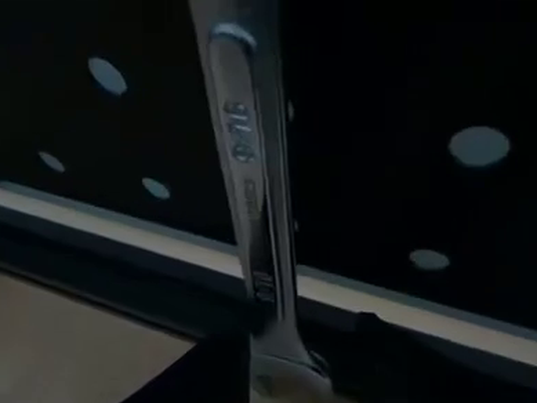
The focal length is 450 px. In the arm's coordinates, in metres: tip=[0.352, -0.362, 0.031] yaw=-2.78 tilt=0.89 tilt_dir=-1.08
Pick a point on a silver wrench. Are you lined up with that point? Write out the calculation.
Silver wrench: pixel (256, 207)
Where the gripper would land if lowered vertically: (299, 326)
Error right in the picture ≈ -0.003 m
Error up in the picture ≈ 0.006 m
Picture right, in the arm's axes = (cos(yaw), sin(yaw)) = (cos(-2.78), sin(-2.78)) = (-0.935, -0.354)
Picture up, in the arm's axes = (-sin(yaw), cos(yaw)) = (0.354, -0.935)
Move = error right × picture right + error up × picture up = -0.003 × (-0.935, -0.354) + 0.006 × (0.354, -0.935) = (0.005, -0.005) m
New position = tip + move = (0.352, -0.362) + (0.005, -0.005) = (0.357, -0.367) m
Length of the move = √(0.005² + (-0.005)²) = 0.007 m
Lined up (within 0.02 m)? 0.007 < 0.02, so yes
